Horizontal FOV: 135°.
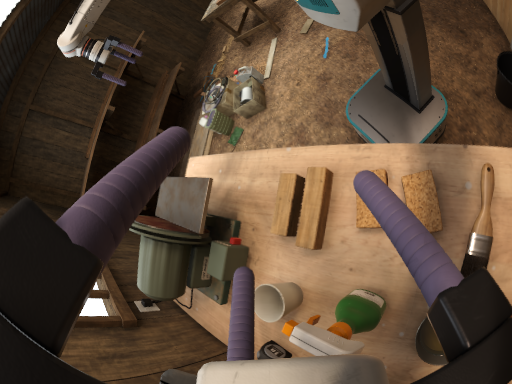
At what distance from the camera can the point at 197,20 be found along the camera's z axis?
325.2 cm

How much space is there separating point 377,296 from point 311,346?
0.684 feet

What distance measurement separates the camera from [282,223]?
47.1cm

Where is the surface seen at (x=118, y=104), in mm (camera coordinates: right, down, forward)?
(-1994, -1269, 2538)

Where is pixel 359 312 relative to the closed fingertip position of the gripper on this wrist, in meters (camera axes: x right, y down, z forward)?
(0.149, 0.172, 0.124)

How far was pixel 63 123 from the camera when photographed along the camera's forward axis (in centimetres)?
197.3

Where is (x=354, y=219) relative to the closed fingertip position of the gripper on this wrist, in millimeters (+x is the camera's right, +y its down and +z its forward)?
(195, 48, 268)

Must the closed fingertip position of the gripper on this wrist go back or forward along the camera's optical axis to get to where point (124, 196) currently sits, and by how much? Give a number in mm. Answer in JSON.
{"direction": "back", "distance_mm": 89}

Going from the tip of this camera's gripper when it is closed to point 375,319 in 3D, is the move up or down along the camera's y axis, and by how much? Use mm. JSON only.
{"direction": "down", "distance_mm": 189}

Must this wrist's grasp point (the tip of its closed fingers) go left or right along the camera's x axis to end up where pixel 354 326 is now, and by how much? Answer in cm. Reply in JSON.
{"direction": "right", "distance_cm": 13.1}

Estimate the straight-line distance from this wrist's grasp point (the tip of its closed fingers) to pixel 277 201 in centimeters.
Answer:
35.4

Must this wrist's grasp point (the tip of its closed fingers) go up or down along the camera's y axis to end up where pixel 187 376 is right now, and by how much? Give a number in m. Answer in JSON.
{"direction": "down", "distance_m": 0.044}

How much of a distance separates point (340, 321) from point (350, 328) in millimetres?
24

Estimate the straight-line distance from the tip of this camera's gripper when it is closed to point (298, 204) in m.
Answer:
0.36

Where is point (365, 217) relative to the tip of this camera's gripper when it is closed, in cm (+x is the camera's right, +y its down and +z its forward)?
(19.9, 4.0, 22.7)

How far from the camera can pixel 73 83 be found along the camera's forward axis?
6.448 ft

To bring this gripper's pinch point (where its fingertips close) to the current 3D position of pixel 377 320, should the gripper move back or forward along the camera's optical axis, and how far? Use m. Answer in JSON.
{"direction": "forward", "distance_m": 0.120}

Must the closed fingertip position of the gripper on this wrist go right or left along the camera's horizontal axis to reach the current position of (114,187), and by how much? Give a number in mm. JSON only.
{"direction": "left", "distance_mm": 44}

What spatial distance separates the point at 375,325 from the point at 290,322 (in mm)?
157

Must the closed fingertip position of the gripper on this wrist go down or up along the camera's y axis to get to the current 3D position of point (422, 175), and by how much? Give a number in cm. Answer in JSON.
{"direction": "up", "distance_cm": 3.7}
